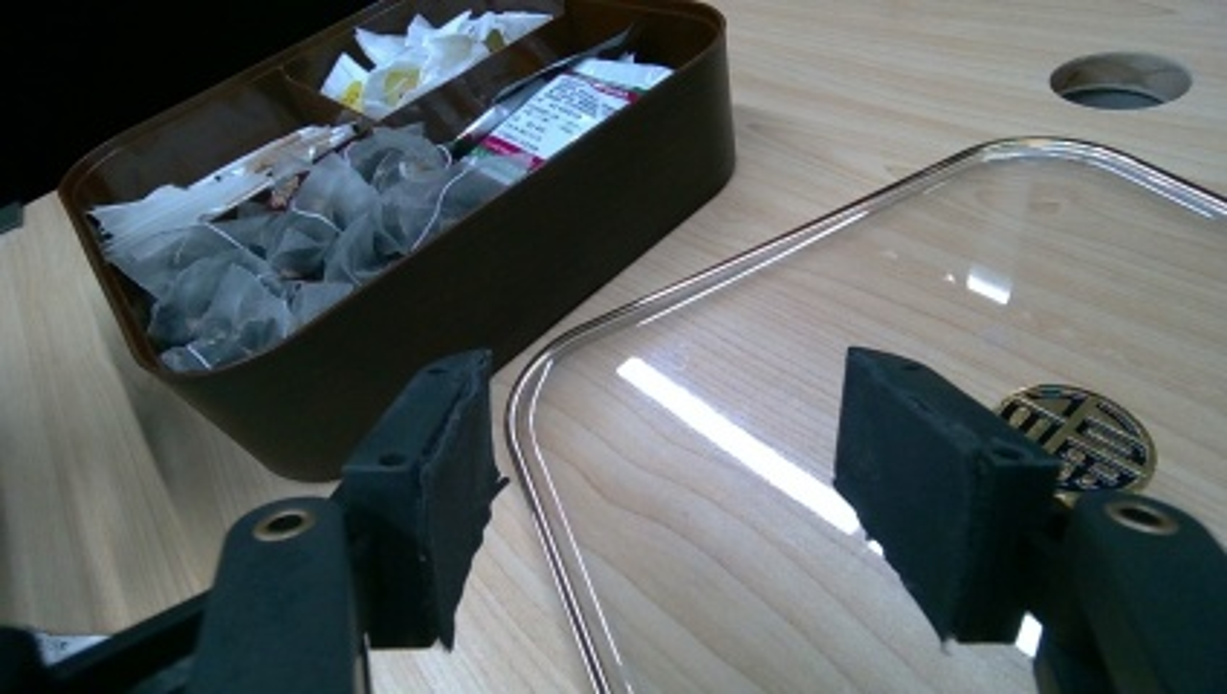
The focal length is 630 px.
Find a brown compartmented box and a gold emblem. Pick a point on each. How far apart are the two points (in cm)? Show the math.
Brown compartmented box: at (478, 293), depth ≈ 21.5 cm
Gold emblem: at (1066, 417), depth ≈ 14.8 cm
Offset in the image plane ≈ 15.7 cm
Depth offset = 21.5 − 14.8 = 6.7 cm
Straight-line distance = √(offset in the image plane² + depth offset²) = √(15.7² + 6.7²) = 17.1 cm
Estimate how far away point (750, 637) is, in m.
0.158
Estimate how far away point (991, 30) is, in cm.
32.6
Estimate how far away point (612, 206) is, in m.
0.240
